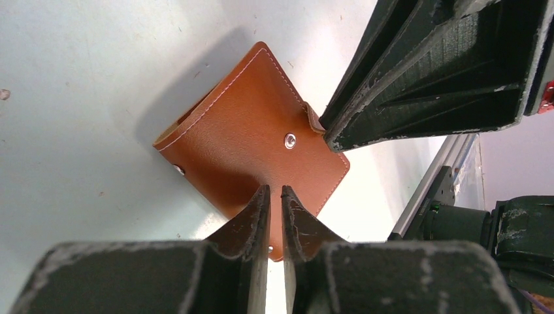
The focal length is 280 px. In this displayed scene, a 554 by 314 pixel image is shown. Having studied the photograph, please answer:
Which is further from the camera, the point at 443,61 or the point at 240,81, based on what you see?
the point at 240,81

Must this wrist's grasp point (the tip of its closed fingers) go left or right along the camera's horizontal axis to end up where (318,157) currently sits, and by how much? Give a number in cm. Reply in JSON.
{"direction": "right", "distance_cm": 2.7}

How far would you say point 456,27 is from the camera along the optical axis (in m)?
0.099

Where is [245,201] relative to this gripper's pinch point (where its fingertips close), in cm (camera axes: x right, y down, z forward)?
(-1.6, 0.6, 0.1)

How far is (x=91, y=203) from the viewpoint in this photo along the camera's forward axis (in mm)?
113

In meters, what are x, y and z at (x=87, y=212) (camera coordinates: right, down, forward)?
(-0.077, 0.022, 0.112)

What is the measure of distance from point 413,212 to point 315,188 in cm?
21.7

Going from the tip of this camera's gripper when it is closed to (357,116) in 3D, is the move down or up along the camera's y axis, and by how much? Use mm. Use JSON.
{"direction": "up", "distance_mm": 37}

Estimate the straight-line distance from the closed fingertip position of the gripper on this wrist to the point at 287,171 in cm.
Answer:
1.9

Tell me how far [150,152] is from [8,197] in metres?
0.050

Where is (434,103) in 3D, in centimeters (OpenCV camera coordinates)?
(7.1, -2.5, 12.6)

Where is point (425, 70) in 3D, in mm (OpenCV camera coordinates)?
(59, -35, 113)

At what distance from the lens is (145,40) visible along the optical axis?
12.5cm

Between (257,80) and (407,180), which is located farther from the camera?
(407,180)

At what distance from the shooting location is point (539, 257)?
0.255 metres

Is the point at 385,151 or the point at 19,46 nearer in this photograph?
the point at 19,46

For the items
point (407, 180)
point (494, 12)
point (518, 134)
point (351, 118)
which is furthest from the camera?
point (518, 134)

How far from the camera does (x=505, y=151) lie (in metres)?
0.553

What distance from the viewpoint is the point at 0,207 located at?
9.5 centimetres

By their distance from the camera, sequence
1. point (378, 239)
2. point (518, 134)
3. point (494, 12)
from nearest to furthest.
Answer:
1. point (494, 12)
2. point (378, 239)
3. point (518, 134)

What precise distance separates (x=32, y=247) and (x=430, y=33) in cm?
15.9

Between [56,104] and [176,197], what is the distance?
6.2 centimetres

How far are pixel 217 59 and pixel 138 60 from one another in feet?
0.136

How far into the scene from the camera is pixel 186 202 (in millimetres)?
141

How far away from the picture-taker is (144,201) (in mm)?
128

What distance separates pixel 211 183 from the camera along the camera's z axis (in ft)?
0.450

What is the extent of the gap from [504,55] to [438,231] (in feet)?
0.938
